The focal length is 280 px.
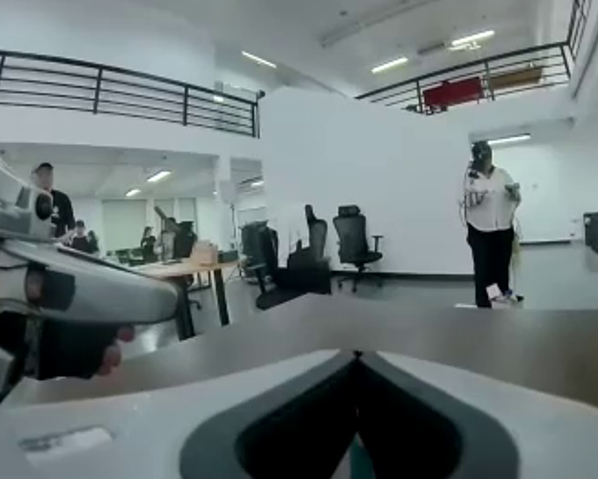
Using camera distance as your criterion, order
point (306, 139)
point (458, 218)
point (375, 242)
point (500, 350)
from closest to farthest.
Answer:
point (500, 350) → point (458, 218) → point (375, 242) → point (306, 139)

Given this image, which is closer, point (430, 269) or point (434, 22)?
point (430, 269)

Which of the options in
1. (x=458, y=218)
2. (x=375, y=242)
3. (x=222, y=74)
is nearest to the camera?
(x=458, y=218)

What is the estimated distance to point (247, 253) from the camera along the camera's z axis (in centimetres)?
490.8

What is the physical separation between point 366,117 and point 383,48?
185.94 inches

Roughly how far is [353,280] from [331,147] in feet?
6.903

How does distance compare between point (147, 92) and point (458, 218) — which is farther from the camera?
point (147, 92)

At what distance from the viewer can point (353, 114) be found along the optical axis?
389.5 cm

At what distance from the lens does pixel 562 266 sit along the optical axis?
2792mm

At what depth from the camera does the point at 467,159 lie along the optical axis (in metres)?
2.969

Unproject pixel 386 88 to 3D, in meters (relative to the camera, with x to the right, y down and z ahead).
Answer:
(1.737, -3.179, 5.079)

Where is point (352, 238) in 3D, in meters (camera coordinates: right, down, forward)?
(0.743, -0.008, 3.858)

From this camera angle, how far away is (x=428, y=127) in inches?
126.61

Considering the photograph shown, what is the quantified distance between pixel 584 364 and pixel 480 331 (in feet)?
0.702

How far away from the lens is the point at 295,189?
4795 mm

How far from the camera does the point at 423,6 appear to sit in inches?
185.99

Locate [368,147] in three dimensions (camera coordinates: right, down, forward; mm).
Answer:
(987, -1357, 3806)

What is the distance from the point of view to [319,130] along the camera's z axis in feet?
14.215

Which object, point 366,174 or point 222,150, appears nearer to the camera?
point 366,174

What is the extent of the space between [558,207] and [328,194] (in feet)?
14.490

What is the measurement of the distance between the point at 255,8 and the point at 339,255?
5.736 m

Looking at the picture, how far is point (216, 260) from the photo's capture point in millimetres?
2111

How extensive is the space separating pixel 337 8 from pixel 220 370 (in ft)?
23.836
